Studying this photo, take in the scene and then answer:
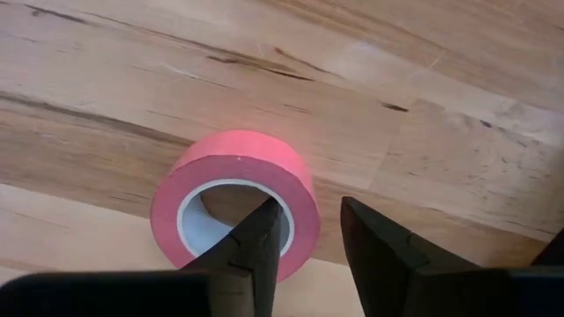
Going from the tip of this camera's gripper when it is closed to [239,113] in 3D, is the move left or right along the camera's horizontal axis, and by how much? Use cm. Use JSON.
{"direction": "left", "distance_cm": 3.0}

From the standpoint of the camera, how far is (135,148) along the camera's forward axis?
0.391 feet

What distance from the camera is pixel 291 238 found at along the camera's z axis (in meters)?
0.106

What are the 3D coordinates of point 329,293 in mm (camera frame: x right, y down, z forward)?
(22, 71, 151)

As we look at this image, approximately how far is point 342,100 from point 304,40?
0.086 feet

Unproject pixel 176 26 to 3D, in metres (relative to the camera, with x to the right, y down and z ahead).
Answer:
(-0.039, -0.047, 0.100)

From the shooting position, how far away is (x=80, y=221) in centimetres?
13.5

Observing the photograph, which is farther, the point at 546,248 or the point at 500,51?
the point at 546,248

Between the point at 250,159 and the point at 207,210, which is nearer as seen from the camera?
the point at 250,159

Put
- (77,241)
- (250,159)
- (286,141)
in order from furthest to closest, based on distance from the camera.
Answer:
(77,241) → (286,141) → (250,159)

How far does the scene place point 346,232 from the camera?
96 millimetres

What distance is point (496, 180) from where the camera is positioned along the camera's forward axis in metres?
0.121

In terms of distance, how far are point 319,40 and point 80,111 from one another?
0.321 ft

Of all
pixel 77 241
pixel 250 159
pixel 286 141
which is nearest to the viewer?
pixel 250 159

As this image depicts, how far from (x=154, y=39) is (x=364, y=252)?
10.1 centimetres

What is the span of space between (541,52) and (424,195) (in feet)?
0.218

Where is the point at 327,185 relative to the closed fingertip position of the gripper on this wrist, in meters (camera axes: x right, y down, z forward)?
(0.006, -0.007, 0.015)

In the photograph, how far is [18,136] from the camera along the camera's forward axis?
0.118 metres

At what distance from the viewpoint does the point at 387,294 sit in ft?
0.223

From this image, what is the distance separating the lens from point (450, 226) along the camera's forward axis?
13.2 cm

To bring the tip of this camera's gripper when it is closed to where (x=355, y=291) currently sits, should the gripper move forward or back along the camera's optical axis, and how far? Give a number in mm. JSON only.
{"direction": "forward", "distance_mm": 40}

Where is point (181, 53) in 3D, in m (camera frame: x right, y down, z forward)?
(-0.039, -0.039, 0.104)

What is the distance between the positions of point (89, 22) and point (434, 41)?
0.401 ft

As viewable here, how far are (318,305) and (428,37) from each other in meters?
0.138

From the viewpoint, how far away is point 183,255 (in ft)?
0.357

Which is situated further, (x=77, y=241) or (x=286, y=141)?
(x=77, y=241)

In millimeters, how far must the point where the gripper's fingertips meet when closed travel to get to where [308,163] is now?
20
